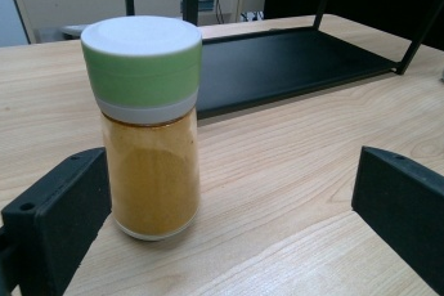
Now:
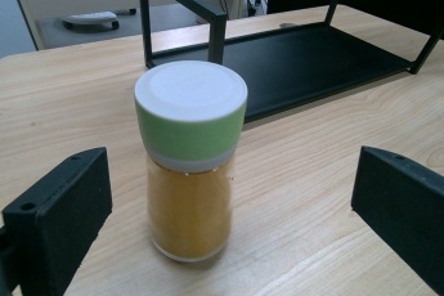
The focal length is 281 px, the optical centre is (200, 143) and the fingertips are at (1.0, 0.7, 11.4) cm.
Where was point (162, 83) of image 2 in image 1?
[113, 28]
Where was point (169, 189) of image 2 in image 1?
[122, 148]
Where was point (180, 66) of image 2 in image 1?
[135, 18]
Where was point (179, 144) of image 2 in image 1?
[124, 85]
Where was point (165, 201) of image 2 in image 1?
[120, 164]
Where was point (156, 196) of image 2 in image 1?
[112, 160]
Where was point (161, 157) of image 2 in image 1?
[109, 106]
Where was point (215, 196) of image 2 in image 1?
[175, 157]
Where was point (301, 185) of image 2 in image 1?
[279, 172]
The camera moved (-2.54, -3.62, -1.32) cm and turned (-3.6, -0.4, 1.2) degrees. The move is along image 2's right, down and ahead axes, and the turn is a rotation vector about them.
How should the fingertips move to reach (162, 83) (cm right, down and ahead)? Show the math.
Same point in image 1: (113, 28)
Lens distortion: small
Without the rotation = (113, 28) rotated by (3.6, 0.4, -1.2) degrees = (110, 9)
Disparity in y = 9 − 83 = -74 px
Pixels from centre = 9 − 143 = -134 px
Depth = (focal length × move down − pixels from centre × move ahead) / disparity = (281 × (-3.62) − (-134) × (-1.32)) / (-74) = (-1017.22 − 176.88) / (-74) = -1194.1 / (-74) = 16.1 cm
Right of the camera = (x − centre x) × depth / focal length = (162 − 200) × 16.1 / 281 = -2.2 cm
Down from the camera = (y − centre y) × depth / focal length = (83 − 143) × 16.1 / 281 = -3.4 cm
Offset = (right, down, depth) − fingertips = (-2.2, -3.4, 16.1) − (1.0, 0.7, 11.4) = (-3.2, -4.1, 4.7) cm
Between the fingers? no
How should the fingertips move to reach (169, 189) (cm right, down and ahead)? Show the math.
Same point in image 1: (122, 148)
Lens distortion: small
Without the rotation = (122, 148) rotated by (3.6, 0.4, -1.2) degrees = (124, 132)
Disparity in y = 132 − 189 = -57 px
Pixels from centre = 132 − 143 = -11 px
Depth = (focal length × move down − pixels from centre × move ahead) / disparity = (281 × (-3.62) − (-11) × (-1.32)) / (-57) = (-1017.22 − 14.52) / (-57) = -1031.74 / (-57) = 18.1 cm
Right of the camera = (x − centre x) × depth / focal length = (169 − 200) × 18.1 / 281 = -2.0 cm
Down from the camera = (y − centre y) × depth / focal length = (189 − 143) × 18.1 / 281 = 3.0 cm
Offset = (right, down, depth) − fingertips = (-2.0, 3.0, 18.1) − (1.0, 0.7, 11.4) = (-3.0, 2.3, 6.7) cm
Between the fingers? no
